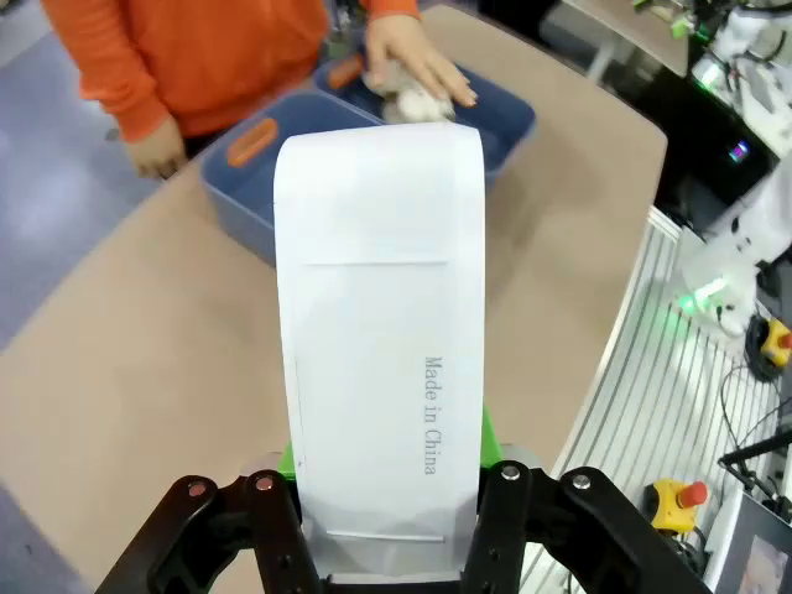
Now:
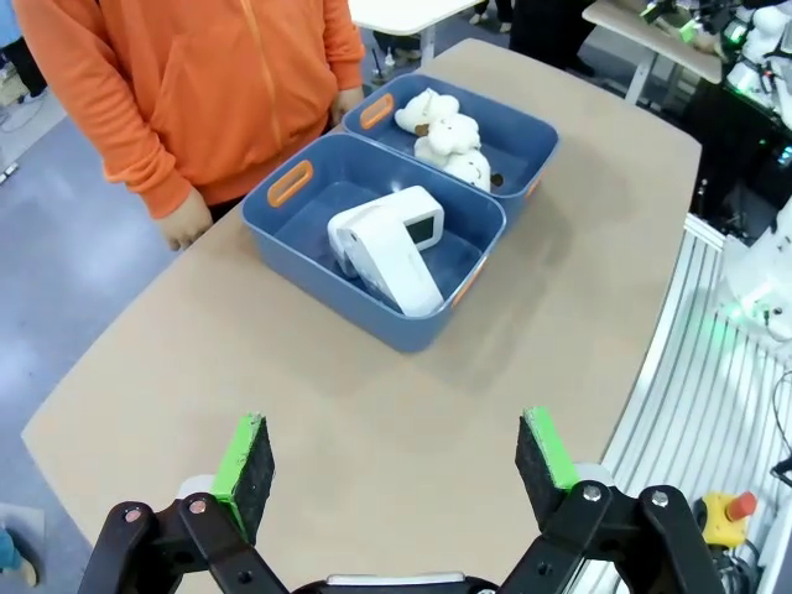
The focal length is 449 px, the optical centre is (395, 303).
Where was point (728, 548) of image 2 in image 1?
[677, 534]
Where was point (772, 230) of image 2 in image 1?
[733, 229]
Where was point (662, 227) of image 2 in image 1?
[628, 215]
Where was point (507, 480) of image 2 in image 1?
hidden
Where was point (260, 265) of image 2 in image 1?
[213, 230]
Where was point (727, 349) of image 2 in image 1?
[679, 340]
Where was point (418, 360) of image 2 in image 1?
hidden
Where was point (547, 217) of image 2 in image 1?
[515, 196]
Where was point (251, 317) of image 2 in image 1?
[203, 287]
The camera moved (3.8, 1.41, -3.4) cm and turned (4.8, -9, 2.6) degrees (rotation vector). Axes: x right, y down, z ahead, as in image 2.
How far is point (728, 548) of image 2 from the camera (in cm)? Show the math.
Match in image 1: (677, 534)
Lens distortion: too large to triangulate
Depth ≈ 48.2 cm
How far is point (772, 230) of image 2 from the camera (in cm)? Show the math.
Match in image 1: (733, 229)
Lens distortion: too large to triangulate
Depth ≈ 62.7 cm
